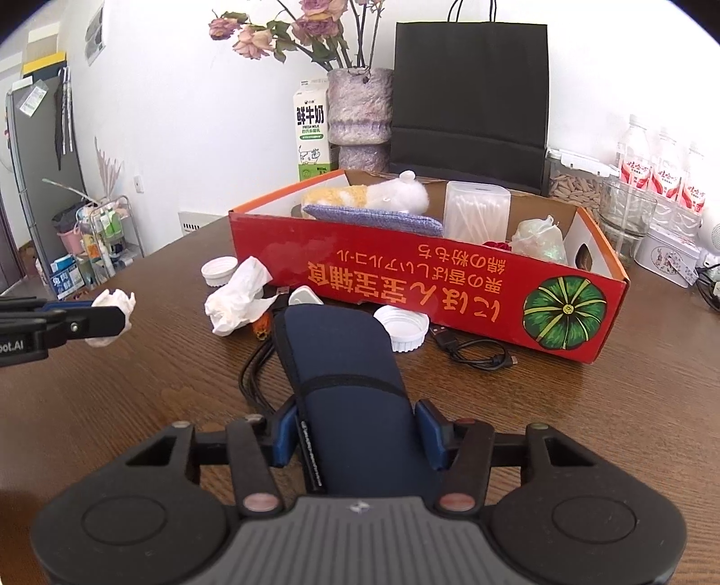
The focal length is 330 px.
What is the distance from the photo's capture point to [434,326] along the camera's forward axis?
252mm

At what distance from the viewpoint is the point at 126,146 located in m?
1.173

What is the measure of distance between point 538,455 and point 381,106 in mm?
589

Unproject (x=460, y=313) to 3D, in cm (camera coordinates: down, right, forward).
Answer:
(-0.9, 7.2, 23.3)

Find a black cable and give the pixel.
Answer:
[477,351]

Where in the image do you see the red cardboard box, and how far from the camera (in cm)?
[405, 279], 23.7 cm

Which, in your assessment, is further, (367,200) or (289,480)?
(367,200)

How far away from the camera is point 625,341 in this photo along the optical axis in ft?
0.772

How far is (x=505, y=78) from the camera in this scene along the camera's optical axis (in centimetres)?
34.9

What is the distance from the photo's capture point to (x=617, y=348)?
0.229 m

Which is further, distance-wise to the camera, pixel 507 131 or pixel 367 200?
pixel 507 131

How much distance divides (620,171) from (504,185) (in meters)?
0.193

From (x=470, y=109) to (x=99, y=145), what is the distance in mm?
2124

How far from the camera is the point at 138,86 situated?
2.988 feet

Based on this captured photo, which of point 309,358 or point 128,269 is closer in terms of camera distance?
point 309,358

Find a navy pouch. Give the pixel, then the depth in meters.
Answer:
(342,360), 0.138 meters

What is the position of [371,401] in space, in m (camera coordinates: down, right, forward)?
(0.028, 0.004, 0.123)

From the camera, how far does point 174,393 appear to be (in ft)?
0.690

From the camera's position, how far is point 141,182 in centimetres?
123.7

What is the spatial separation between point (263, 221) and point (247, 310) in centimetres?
7.7
